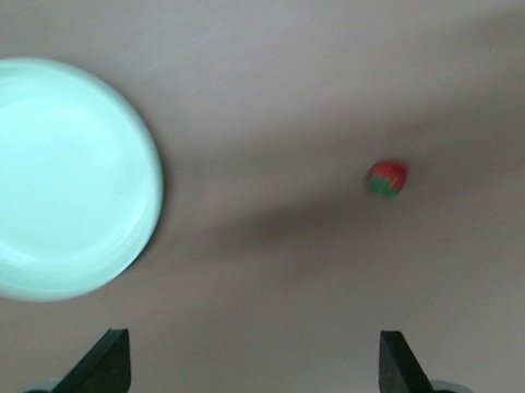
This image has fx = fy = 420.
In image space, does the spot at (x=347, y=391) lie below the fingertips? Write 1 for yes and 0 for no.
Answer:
1
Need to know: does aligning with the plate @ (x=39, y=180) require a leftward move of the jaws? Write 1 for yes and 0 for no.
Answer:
1
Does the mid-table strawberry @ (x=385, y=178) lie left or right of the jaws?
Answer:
right
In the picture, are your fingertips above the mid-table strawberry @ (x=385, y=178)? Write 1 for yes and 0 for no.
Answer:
0
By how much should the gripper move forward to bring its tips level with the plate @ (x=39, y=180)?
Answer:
201 mm
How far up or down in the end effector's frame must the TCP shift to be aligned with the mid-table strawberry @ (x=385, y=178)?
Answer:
up by 45 mm
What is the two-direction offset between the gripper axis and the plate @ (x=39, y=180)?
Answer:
left by 199 mm and up by 44 mm
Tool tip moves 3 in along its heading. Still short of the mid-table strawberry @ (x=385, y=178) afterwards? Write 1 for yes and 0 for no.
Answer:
1
